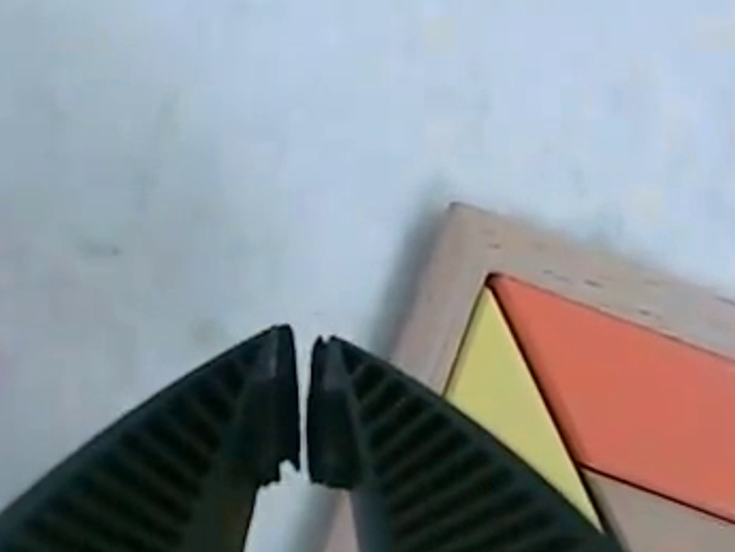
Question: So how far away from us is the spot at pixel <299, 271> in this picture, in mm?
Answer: Its depth is about 180 mm.

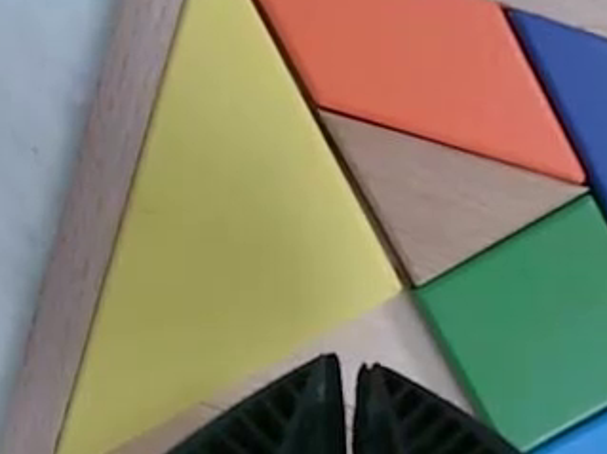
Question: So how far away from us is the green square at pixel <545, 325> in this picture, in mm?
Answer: Its depth is about 150 mm.

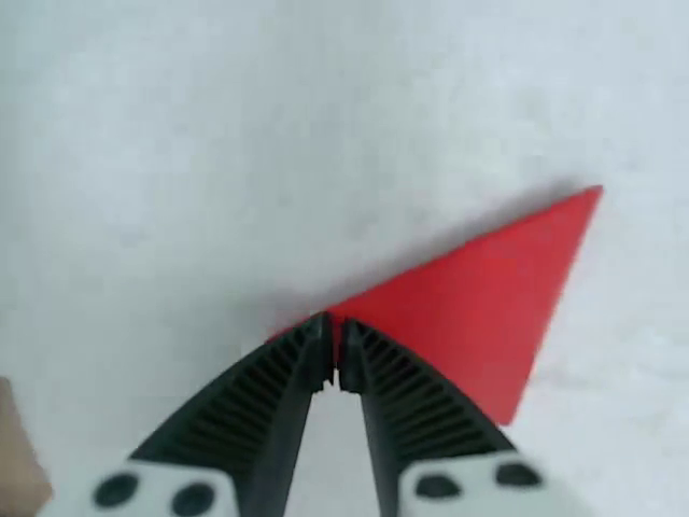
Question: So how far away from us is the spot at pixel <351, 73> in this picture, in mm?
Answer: Its depth is about 140 mm.

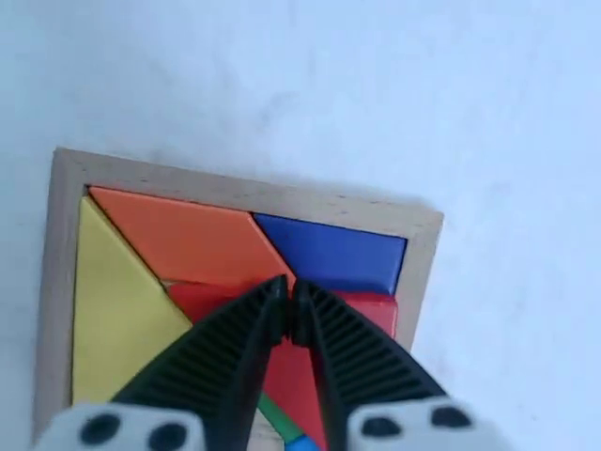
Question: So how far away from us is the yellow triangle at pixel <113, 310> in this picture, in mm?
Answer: Its depth is about 139 mm.

